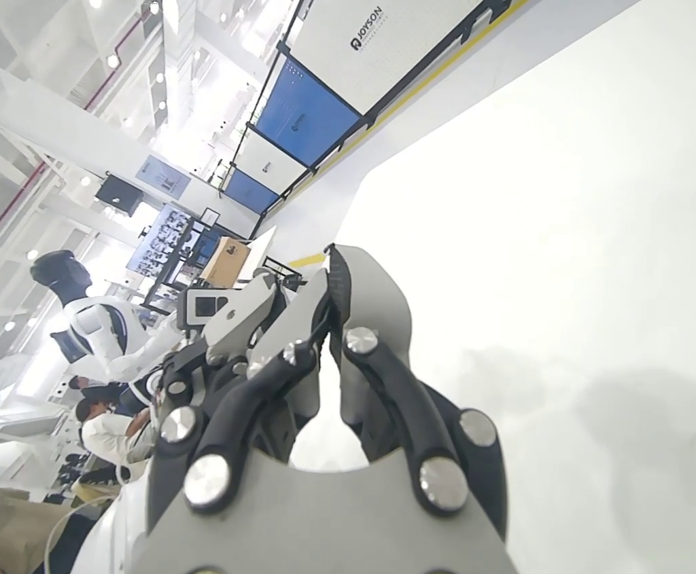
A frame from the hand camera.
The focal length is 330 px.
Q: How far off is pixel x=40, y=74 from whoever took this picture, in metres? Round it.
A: It's 3.99 metres away.
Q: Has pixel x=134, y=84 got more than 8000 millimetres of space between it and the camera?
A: no
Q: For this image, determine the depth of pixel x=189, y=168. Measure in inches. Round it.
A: Around 200 inches.
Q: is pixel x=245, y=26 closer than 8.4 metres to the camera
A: yes
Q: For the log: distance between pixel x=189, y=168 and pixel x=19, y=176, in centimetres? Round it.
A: My estimate is 238 centimetres.
